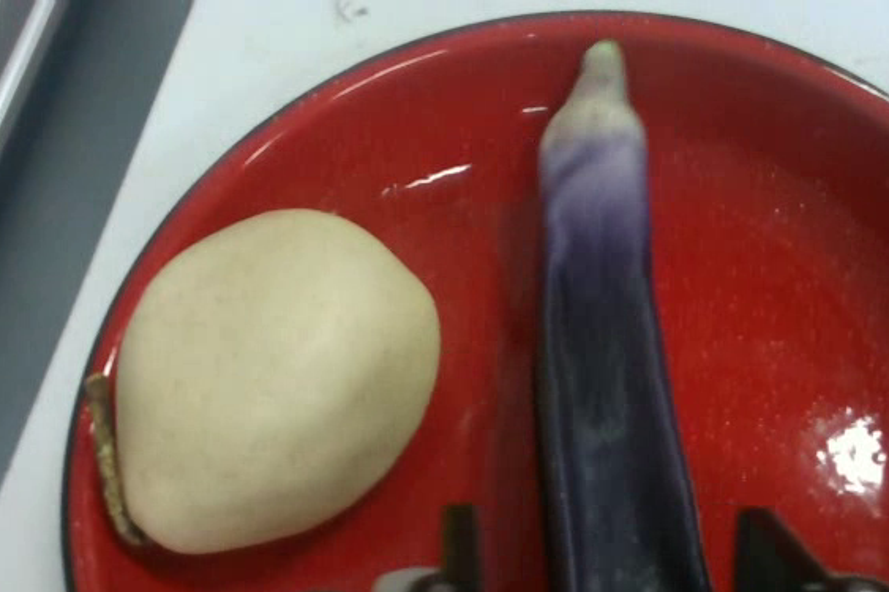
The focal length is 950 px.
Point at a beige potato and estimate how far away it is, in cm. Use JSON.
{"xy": [267, 381], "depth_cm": 20.7}
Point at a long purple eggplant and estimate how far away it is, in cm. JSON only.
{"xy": [613, 397], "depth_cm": 22.3}
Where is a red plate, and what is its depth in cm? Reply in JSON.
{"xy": [780, 207], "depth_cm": 26.4}
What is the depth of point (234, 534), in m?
0.221
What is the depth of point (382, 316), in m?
0.220
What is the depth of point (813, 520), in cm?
23.9
